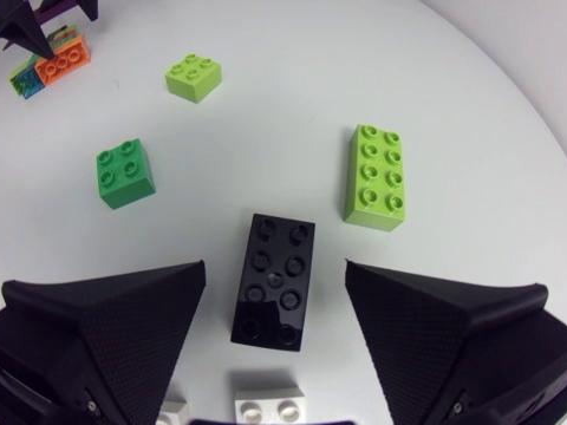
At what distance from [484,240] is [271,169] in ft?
0.548

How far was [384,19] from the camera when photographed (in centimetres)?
28.5

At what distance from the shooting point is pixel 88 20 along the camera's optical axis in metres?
0.248

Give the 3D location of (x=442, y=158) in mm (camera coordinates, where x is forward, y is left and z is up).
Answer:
(186, -128, 42)

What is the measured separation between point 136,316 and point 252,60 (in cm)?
22.0

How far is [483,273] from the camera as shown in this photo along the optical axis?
0.493 feet

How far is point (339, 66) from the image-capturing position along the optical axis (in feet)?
0.713

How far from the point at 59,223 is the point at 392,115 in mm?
264

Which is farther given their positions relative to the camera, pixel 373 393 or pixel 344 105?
pixel 344 105

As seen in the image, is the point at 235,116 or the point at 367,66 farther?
the point at 367,66

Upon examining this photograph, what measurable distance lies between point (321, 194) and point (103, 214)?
0.453 ft

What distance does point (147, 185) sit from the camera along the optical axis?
141mm

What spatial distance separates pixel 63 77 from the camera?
0.626 ft

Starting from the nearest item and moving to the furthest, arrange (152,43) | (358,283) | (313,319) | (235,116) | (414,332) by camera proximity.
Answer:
1. (414,332)
2. (358,283)
3. (313,319)
4. (235,116)
5. (152,43)

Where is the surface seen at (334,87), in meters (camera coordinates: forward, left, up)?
(0.203, -0.043, 0.103)

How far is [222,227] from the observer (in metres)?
0.147

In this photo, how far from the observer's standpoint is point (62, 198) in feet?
0.463

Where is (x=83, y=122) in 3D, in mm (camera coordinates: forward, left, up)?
(168, 166, 73)

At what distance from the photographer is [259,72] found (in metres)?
0.202

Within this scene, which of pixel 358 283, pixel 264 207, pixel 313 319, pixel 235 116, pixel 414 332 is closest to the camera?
pixel 414 332

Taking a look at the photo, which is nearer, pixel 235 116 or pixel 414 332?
pixel 414 332

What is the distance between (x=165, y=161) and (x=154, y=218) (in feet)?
0.132

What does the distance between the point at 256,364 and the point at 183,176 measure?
11.6 cm
